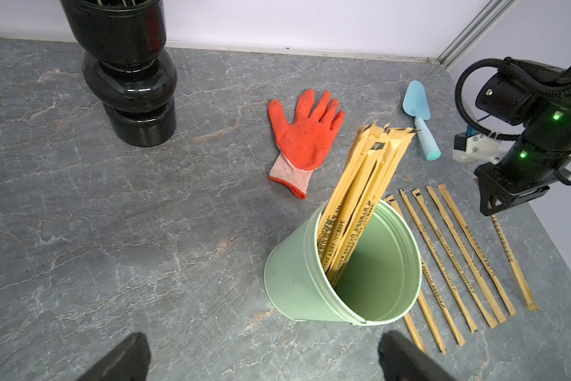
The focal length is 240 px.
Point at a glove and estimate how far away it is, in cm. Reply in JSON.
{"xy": [305, 139], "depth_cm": 42.4}
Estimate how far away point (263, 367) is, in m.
0.292
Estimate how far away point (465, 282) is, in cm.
41.0
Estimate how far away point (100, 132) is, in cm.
35.0
